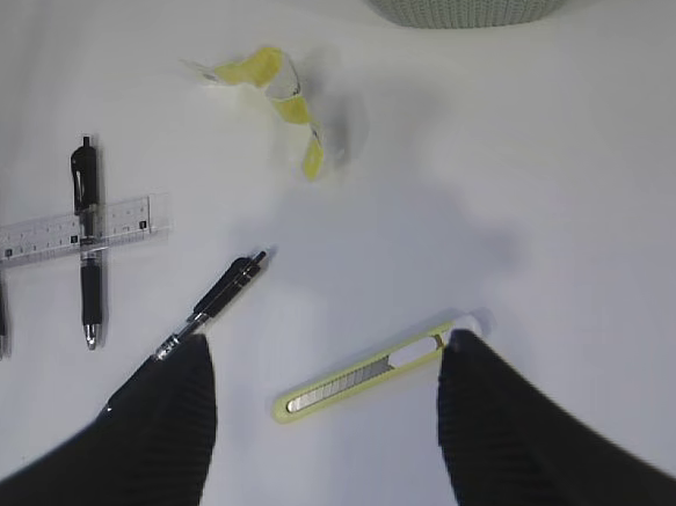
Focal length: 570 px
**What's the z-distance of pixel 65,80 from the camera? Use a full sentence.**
Measured from the camera, pixel 65,80 is 0.418 m away.

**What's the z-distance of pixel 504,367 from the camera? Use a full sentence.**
Measured from the camera, pixel 504,367 is 0.101 m away.

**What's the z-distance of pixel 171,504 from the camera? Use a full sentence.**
Measured from the camera, pixel 171,504 is 0.092 m away.

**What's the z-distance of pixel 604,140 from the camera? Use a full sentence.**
Measured from the camera, pixel 604,140 is 0.323 m away.

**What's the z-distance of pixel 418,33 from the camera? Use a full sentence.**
Measured from the camera, pixel 418,33 is 0.361 m away.

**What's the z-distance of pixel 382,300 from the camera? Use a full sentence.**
Measured from the camera, pixel 382,300 is 0.335 m away.

